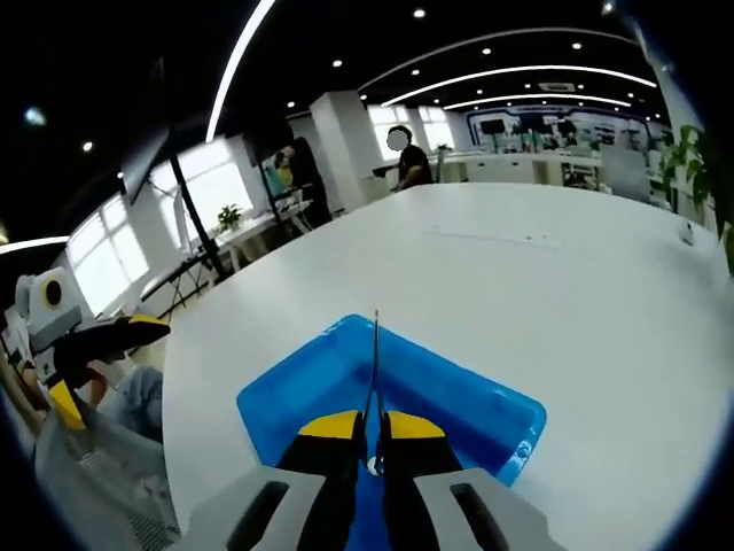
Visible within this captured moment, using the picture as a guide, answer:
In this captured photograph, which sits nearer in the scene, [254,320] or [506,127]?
[254,320]

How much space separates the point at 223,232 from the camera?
2.624m

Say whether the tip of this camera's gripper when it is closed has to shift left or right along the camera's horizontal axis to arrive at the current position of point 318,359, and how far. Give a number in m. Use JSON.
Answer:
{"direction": "left", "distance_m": 0.047}

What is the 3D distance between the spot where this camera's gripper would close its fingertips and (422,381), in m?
0.045

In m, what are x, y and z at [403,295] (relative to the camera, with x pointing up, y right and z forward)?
(-0.002, 0.042, 0.308)

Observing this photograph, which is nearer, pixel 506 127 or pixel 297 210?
pixel 297 210

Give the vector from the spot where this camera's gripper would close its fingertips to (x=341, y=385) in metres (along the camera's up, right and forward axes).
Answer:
(-0.019, -0.030, 0.078)

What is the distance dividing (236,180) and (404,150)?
10.282 feet

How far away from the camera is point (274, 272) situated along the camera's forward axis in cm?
54.5

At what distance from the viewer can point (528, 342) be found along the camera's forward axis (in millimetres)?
183

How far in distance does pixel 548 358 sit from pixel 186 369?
1.557 feet

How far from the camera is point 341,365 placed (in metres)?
0.204

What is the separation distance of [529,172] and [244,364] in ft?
8.428

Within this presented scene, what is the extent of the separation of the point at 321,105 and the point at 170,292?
13.368 feet

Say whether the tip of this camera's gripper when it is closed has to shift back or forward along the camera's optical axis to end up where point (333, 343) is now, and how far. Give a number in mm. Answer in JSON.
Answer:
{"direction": "forward", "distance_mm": 71}

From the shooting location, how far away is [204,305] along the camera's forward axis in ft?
1.693

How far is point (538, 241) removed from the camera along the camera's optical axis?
12.92 inches

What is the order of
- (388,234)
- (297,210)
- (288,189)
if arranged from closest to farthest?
(388,234), (288,189), (297,210)

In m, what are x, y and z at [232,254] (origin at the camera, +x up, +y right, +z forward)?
(0.340, -1.168, 1.797)

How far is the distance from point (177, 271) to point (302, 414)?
724 millimetres

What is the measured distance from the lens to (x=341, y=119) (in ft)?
10.390

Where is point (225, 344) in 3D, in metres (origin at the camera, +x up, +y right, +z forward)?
(-0.079, -0.226, 0.325)

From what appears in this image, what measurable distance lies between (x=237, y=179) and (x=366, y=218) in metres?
3.979

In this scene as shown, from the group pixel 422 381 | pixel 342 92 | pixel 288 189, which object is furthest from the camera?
pixel 342 92

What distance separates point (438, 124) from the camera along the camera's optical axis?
16.620 ft

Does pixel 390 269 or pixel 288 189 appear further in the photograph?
pixel 288 189

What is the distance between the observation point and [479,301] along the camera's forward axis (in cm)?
25.3
